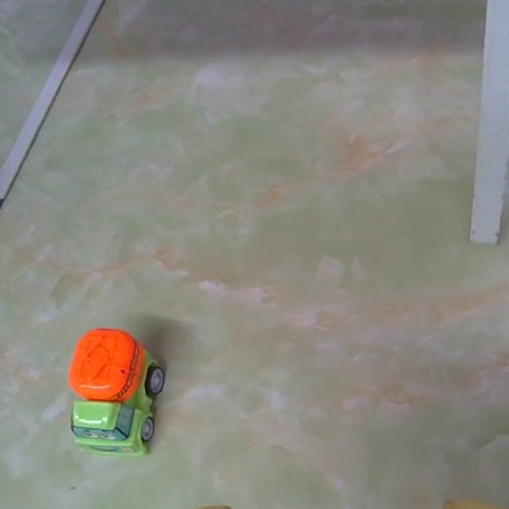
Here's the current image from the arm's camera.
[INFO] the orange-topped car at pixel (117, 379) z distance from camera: 20.8cm
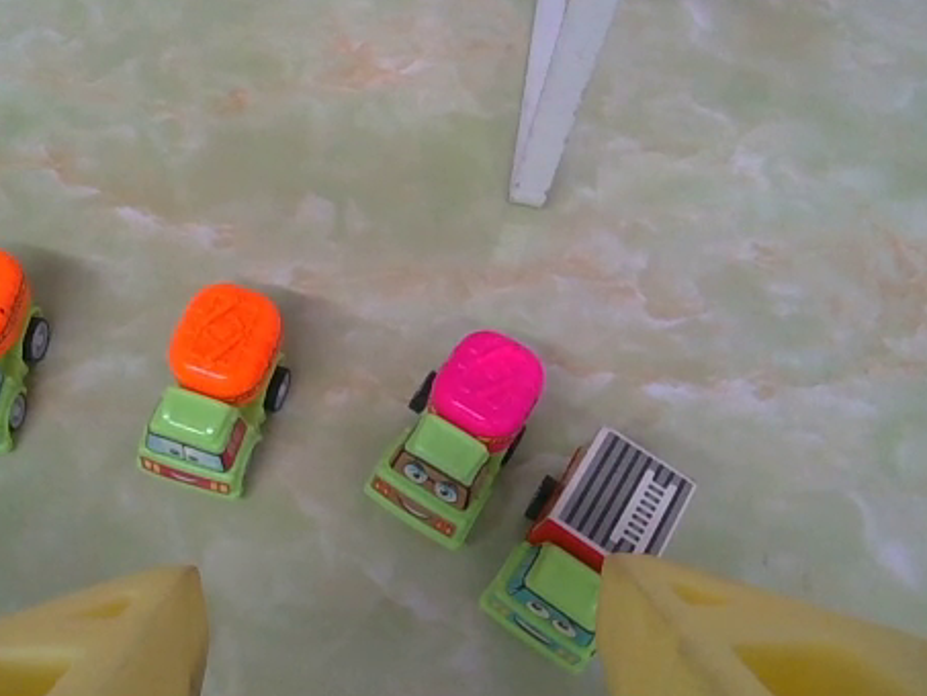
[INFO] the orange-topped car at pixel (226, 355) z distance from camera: 20.2cm
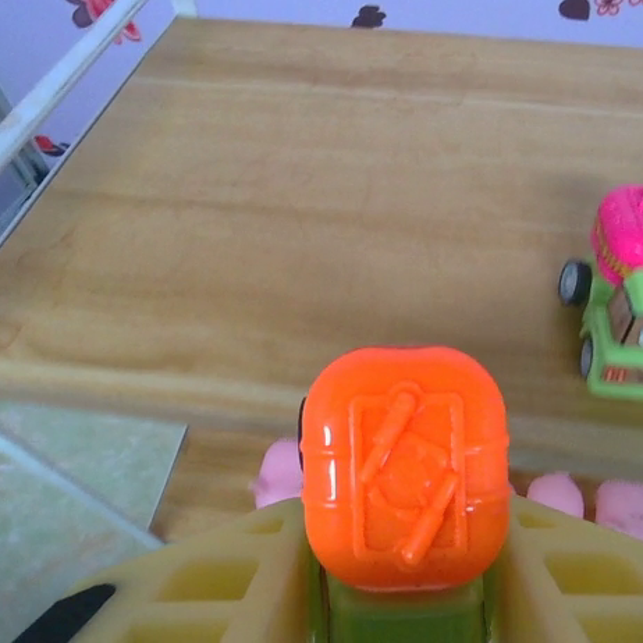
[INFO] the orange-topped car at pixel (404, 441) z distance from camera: 6.3cm
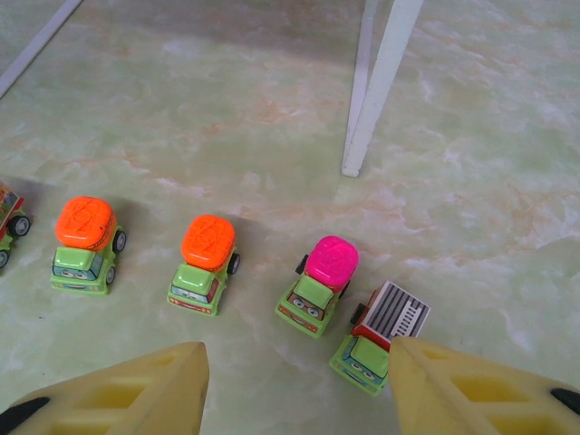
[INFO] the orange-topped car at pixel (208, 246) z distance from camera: 18.8cm
